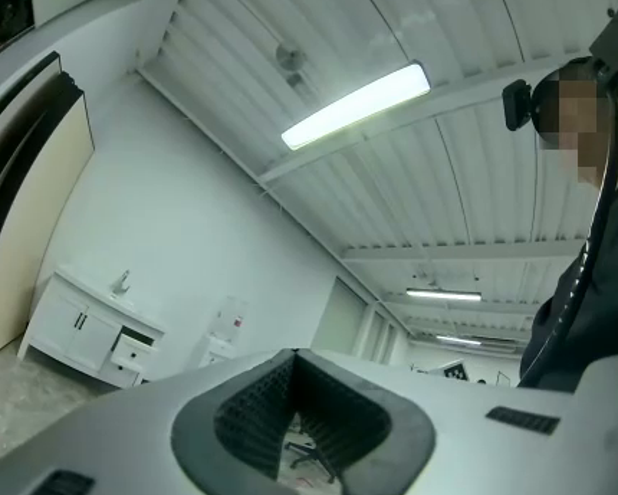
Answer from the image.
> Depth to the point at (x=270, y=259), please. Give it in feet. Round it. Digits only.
10
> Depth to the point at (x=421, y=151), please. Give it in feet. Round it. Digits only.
6
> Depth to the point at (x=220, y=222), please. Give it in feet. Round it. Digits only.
8
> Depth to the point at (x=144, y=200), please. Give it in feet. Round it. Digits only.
6
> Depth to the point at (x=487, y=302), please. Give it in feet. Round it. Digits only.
12
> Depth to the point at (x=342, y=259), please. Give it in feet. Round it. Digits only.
13
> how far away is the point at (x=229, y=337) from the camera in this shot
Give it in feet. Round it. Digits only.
7
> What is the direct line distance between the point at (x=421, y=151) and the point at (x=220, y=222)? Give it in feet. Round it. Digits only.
7
